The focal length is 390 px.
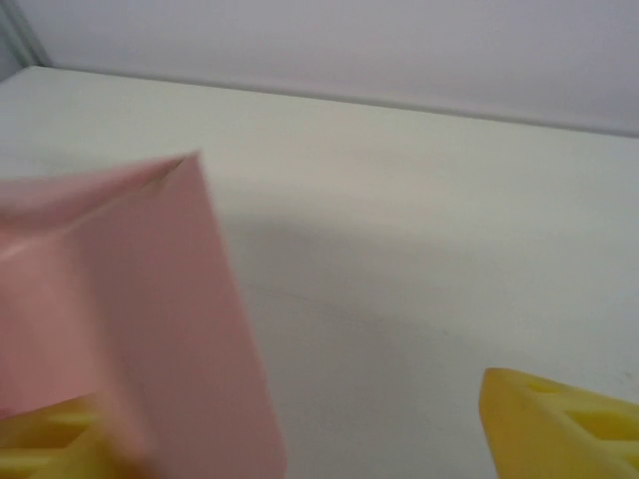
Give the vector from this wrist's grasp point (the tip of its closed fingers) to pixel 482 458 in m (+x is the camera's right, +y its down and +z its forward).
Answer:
(0.087, 0.084, 0.116)

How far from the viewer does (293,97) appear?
0.467 meters

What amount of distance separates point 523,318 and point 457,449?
10.0cm

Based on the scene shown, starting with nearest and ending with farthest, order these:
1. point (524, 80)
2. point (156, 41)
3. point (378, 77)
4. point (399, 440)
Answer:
point (399, 440) → point (524, 80) → point (378, 77) → point (156, 41)

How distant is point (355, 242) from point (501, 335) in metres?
0.124

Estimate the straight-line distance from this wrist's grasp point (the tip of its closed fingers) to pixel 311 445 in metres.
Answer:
0.150

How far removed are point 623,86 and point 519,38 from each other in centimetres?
10.9

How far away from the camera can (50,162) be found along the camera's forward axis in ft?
1.355

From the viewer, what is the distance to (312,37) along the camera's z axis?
435 mm

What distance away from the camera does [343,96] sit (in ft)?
1.559

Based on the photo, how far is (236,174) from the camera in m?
0.380

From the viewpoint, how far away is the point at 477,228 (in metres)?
0.316

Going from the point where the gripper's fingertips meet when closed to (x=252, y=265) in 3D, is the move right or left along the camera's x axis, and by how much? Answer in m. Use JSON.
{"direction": "left", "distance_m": 0.055}

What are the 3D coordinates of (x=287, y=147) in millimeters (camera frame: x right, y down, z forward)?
(-36, -95, 403)

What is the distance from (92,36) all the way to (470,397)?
0.625 metres

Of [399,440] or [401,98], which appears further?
[401,98]

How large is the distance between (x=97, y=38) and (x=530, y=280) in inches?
23.77

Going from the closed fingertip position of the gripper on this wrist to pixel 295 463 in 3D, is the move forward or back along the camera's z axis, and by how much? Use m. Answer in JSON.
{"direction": "forward", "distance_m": 0.120}

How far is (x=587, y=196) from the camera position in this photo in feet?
1.088

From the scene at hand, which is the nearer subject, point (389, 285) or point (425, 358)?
point (425, 358)

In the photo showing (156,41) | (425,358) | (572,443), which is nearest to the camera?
(572,443)

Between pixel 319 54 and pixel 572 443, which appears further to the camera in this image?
pixel 319 54

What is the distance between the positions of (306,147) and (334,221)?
4.30 inches

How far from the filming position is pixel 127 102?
0.485 meters

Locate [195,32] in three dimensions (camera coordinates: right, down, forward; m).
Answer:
(-0.156, -0.255, 0.476)

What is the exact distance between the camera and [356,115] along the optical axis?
1.423ft

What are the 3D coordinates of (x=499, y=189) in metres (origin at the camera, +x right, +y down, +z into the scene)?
(0.158, -0.044, 0.344)
